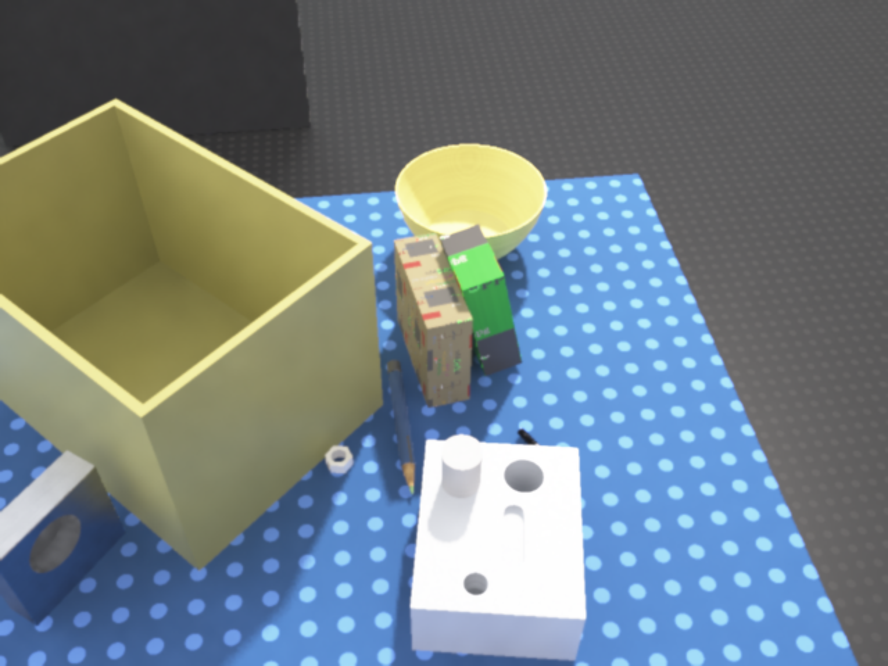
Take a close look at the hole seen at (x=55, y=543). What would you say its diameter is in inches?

1.4 in

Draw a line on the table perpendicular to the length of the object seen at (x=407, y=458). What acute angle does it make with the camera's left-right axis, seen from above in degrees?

9 degrees

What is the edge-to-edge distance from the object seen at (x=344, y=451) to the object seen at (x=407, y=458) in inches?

1.2 in

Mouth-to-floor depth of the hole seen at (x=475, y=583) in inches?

0.7 in

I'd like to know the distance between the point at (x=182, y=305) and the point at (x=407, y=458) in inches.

9.2 in

